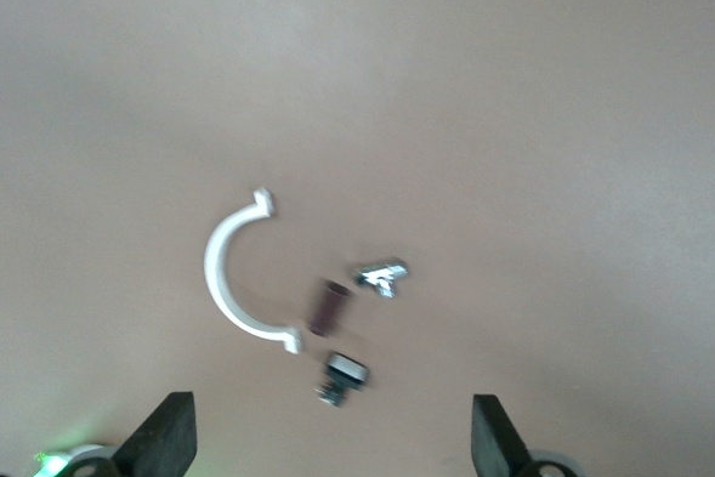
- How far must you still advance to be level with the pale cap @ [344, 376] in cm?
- roughly 39.0 centimeters
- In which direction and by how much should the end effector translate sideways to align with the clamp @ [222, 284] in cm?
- left 16.4 centimeters
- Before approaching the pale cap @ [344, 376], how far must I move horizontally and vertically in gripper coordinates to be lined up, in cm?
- left 1.3 centimeters and down 13.3 centimeters
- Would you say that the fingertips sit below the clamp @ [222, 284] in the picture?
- yes
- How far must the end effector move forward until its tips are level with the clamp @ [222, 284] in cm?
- roughly 41.7 centimeters
